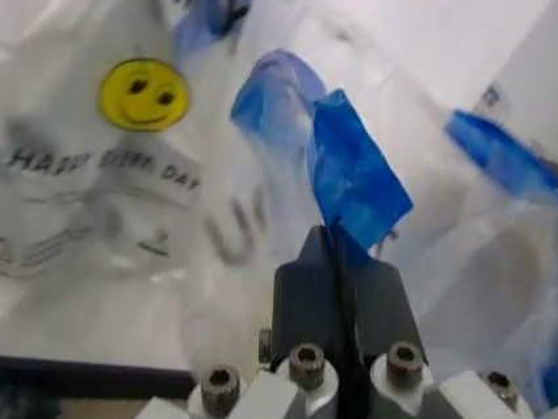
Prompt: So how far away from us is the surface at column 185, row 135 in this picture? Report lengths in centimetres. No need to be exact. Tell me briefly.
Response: Roughly 45 cm.

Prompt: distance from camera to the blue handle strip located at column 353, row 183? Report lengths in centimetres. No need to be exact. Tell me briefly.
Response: Depth: 13 cm.

